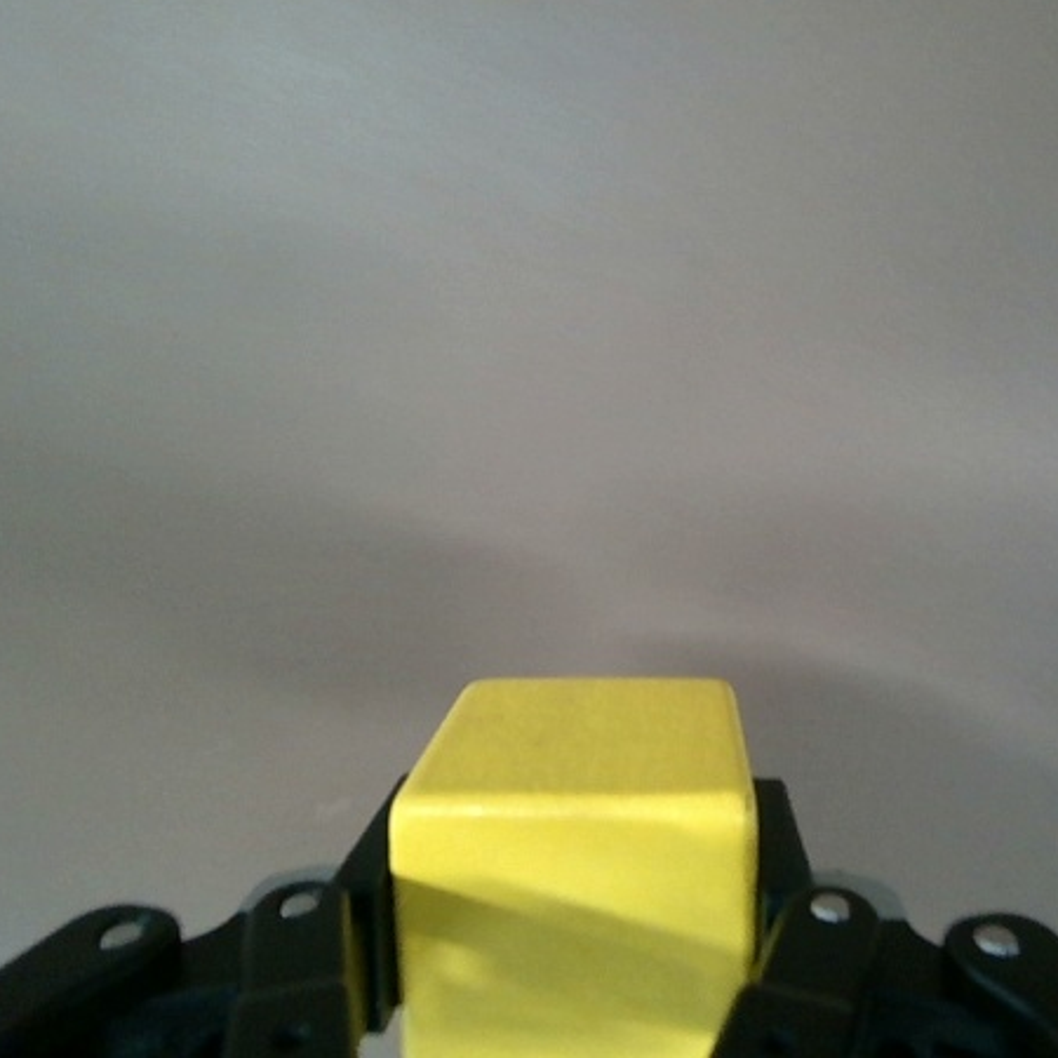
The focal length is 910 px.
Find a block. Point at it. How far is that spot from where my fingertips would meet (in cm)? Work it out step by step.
Where the fingertips would meet: pixel (597, 828), depth ≈ 16.4 cm
Block: pixel (577, 833), depth ≈ 11.7 cm
Forward = object depth - fingertip depth = 11.7 - 16.4 = -4.7 cm
Right of the fingertips ≈ 0.1 cm
Down from the fingertips ≈ -1.7 cm
Distance = sqrt(forward^2 + right^2 + down^2) = sqrt((-4.7)^2 + 0.1^2 + (-1.7)^2) = 5.0 cm
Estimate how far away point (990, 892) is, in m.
0.271
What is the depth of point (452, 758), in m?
0.131
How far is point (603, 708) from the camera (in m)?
0.152
